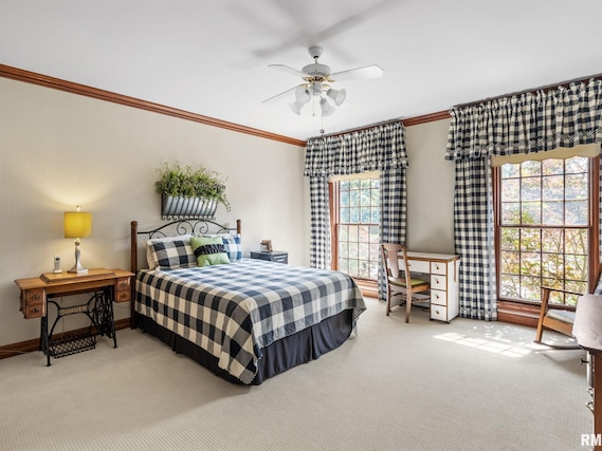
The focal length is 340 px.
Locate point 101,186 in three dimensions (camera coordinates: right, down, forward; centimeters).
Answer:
(-225, -44, 377)

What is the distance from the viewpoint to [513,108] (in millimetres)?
3930

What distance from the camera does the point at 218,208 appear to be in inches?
195

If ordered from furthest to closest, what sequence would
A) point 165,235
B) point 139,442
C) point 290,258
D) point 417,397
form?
point 290,258 → point 165,235 → point 417,397 → point 139,442

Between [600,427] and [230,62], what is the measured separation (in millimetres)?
3372

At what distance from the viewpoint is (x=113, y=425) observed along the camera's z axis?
2.13 metres

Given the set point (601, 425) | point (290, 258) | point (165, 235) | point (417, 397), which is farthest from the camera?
point (290, 258)

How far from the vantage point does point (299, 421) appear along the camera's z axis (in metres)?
2.18

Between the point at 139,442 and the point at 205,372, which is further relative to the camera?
the point at 205,372

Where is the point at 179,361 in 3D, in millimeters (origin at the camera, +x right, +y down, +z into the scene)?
(-1106, 1238, 3062)

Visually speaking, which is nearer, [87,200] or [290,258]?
[87,200]

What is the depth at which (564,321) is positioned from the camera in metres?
3.10

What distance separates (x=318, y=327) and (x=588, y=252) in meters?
3.06

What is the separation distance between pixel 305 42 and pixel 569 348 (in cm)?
363

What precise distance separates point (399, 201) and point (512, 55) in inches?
90.5

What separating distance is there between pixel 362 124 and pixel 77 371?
4607 mm

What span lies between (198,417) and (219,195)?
3.06 metres

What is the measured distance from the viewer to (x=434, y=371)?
290 cm

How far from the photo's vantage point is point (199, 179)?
14.9ft

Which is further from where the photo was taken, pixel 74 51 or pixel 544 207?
pixel 544 207

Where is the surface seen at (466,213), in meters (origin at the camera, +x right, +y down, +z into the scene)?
(2.09, -0.15, 4.36)

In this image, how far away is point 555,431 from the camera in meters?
2.09

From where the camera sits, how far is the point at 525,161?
4.01 meters
